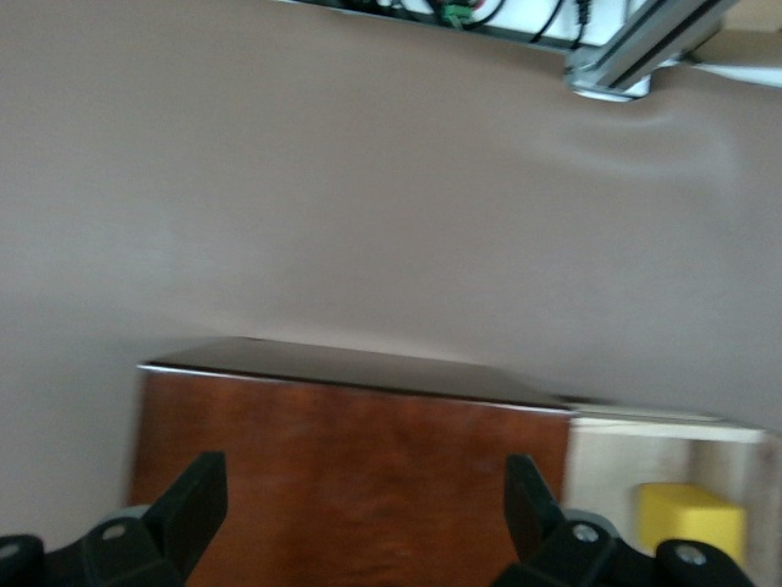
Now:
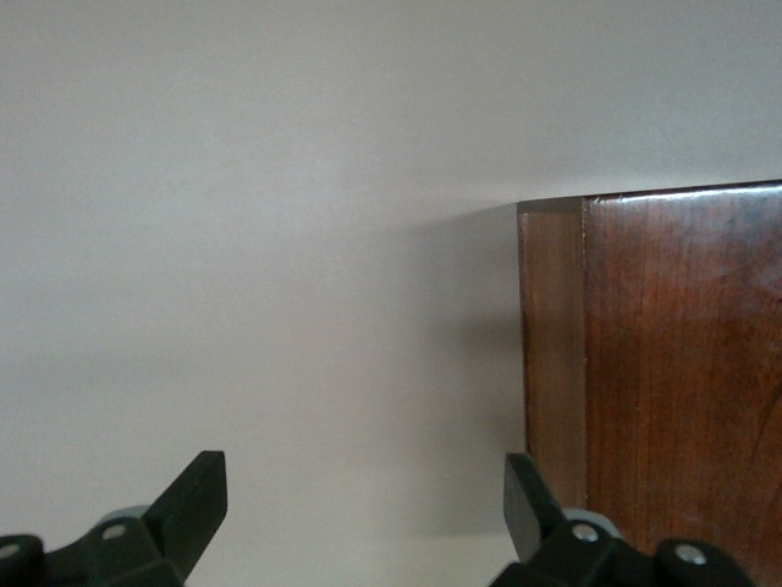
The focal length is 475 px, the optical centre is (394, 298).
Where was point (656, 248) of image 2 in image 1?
[219, 438]
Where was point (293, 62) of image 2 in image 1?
[27, 142]
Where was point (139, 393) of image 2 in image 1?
out of view
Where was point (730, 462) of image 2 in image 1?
out of view
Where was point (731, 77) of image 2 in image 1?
[469, 257]
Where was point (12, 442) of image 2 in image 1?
out of view
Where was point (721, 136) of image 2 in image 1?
[456, 311]
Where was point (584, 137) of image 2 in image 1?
[319, 283]
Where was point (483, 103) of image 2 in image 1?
[221, 227]
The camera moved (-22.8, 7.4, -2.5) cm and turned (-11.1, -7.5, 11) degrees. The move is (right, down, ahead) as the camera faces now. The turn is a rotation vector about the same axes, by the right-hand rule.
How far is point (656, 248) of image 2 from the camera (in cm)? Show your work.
Match in image 1: (219, 438)
Lens distortion: small
Corrected for the turn = (219, 438) rotated by (11.1, 7.5, -11) degrees = (311, 362)
Shift in x = 311 - 656 = -345 px
Pixels from centre = 311 - 394 = -83 px
Depth = (focal length × move right - pixels from centre × move ahead) / shift = (475 × (-22.8) - (-83) × (-2.5)) / (-345) = (-10830 - 207.5) / (-345) = -11037.5 / (-345) = 32.0 cm
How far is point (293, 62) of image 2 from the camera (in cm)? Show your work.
Match in image 1: (27, 142)
Lens distortion: small
Corrected for the turn = (27, 142) rotated by (11.1, 7.5, -11) degrees = (67, 121)
Shift in x = 67 - 293 = -226 px
Pixels from centre = 67 - 394 = -327 px
Depth = (focal length × move right - pixels from centre × move ahead) / shift = (475 × (-22.8) - (-327) × (-2.5)) / (-226) = (-10830 - 817.5) / (-226) = -11647.5 / (-226) = 51.5 cm
